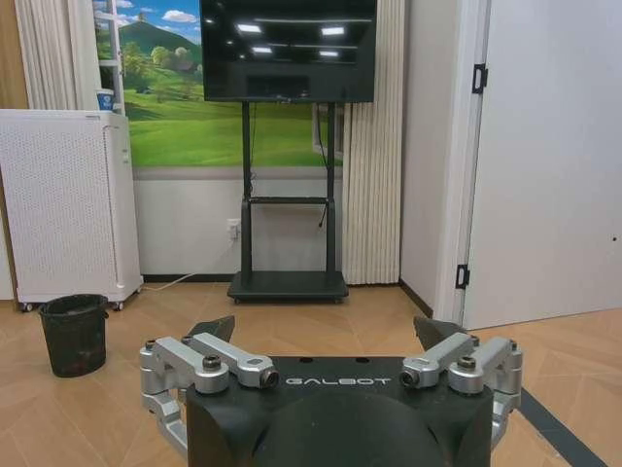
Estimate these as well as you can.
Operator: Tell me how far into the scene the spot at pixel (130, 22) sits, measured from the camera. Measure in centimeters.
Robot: Roughly 221.6 cm.
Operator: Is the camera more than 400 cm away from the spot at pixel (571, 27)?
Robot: no
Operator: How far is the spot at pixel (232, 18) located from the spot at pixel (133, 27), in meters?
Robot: Close to 0.662 m.
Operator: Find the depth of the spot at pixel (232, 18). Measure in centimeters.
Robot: It's roughly 202.1 cm from the lens.
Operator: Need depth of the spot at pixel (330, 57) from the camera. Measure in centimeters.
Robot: Estimated at 208.2 cm.
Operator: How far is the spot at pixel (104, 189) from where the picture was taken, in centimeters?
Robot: The camera is 192.8 cm from the spot at pixel (104, 189).
